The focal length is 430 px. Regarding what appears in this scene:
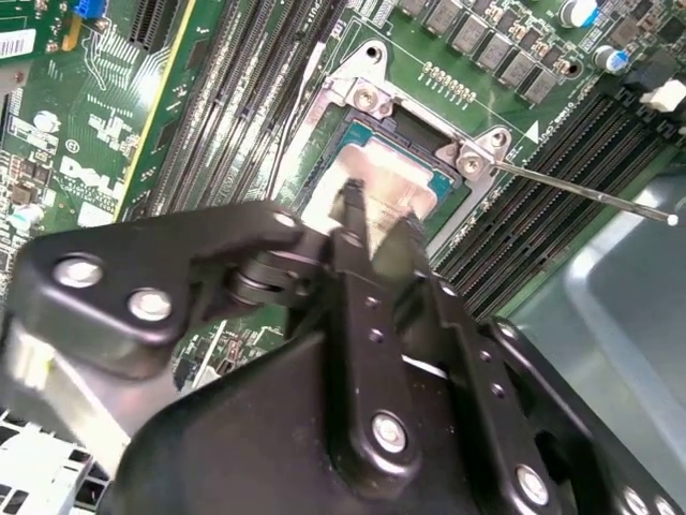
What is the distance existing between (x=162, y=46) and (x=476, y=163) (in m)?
0.12

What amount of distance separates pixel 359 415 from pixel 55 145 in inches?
6.56

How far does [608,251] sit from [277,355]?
16.0cm

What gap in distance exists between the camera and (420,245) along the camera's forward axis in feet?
0.48

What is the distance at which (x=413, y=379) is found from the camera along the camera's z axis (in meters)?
0.09

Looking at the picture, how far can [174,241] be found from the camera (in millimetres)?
82

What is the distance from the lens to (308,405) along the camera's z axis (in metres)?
0.07

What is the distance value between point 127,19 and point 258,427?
0.14 m

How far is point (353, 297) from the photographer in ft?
0.29

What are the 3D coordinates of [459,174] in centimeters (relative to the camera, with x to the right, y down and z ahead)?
(4.5, -3.1, 16.3)

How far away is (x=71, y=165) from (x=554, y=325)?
8.24 inches

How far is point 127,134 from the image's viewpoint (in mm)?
161

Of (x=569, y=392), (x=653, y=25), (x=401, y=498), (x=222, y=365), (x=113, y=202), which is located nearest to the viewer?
(x=401, y=498)

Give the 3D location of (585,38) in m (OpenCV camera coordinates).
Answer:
(0.081, -0.072, 0.139)

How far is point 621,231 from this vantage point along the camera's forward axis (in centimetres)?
17.3

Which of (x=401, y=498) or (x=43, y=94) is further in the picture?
(x=43, y=94)

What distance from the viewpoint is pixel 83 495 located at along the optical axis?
0.728 ft

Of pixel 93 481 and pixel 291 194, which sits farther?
pixel 93 481

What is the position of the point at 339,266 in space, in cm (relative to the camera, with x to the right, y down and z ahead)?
(0.0, 0.3, 10.1)

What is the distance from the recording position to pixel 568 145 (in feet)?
0.51

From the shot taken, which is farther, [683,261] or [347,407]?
[683,261]

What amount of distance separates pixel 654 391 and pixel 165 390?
0.476 feet

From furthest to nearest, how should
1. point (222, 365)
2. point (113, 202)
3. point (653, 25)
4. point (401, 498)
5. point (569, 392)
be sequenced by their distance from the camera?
point (222, 365)
point (113, 202)
point (653, 25)
point (569, 392)
point (401, 498)
